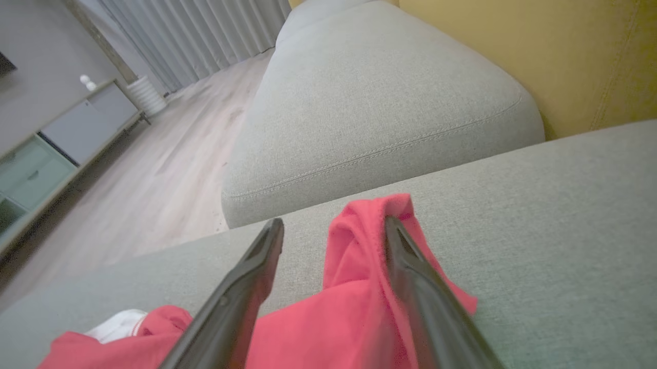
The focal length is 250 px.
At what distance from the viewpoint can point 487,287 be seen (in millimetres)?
160

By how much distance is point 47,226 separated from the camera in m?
1.692

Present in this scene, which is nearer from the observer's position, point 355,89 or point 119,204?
point 355,89

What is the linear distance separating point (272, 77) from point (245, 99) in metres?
1.391

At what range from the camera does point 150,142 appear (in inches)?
83.13

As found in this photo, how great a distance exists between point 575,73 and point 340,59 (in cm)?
44.8

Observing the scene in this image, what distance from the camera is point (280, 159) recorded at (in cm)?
42.6

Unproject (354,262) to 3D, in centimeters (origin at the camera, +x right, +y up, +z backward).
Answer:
(1.3, -2.9, -12.8)

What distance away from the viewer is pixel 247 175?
440 millimetres

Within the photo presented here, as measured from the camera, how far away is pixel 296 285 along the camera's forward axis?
21.1 centimetres

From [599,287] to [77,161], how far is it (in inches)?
103.37

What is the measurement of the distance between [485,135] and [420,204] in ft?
0.667

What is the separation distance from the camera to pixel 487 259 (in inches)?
6.86

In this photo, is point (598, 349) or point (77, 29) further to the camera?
point (77, 29)

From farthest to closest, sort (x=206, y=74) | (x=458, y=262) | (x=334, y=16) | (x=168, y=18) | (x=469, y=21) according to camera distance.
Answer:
(x=206, y=74) > (x=168, y=18) > (x=334, y=16) > (x=469, y=21) > (x=458, y=262)

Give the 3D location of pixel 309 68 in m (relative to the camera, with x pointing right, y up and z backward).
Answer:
(-0.049, 0.345, -0.634)

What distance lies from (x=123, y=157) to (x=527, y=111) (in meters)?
2.685

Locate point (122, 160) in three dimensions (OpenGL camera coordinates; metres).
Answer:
(-1.702, 0.369, -2.047)

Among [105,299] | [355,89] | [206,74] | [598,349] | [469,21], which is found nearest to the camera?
[598,349]

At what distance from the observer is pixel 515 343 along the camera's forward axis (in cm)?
13.5

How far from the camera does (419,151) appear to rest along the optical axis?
0.366 meters

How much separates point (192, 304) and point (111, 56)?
3.420 metres

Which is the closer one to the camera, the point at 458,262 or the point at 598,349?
the point at 598,349
